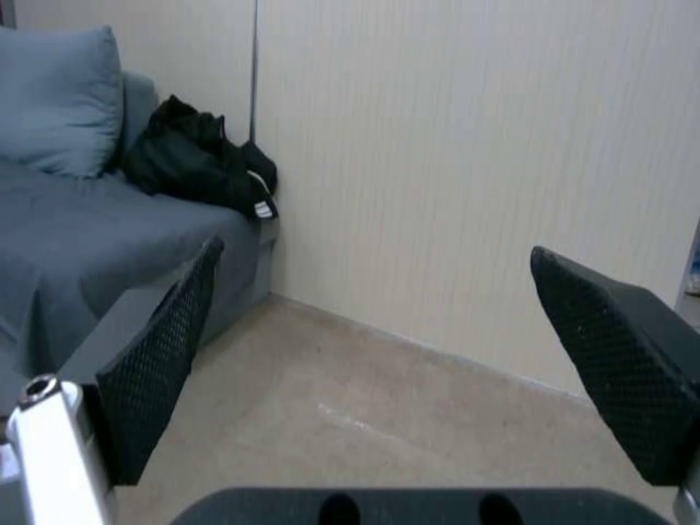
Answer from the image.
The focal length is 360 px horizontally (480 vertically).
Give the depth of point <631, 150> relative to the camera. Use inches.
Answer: 36.3 in
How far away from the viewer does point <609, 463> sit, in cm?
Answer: 85.6 cm
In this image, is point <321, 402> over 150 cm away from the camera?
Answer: no
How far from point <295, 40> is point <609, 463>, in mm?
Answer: 1253 mm
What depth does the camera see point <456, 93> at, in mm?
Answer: 1040 mm
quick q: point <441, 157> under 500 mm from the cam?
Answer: no
